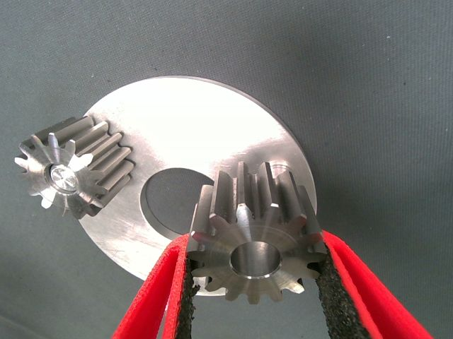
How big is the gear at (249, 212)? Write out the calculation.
Physical size ~ 4.5 cm
Opposite edges: (240, 163), (265, 293)
Size in pixels = sqrt((265 - 240)**2 + (293 - 163)**2) = 132 px
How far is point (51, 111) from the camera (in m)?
0.142
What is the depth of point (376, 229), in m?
0.145
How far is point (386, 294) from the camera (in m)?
0.066
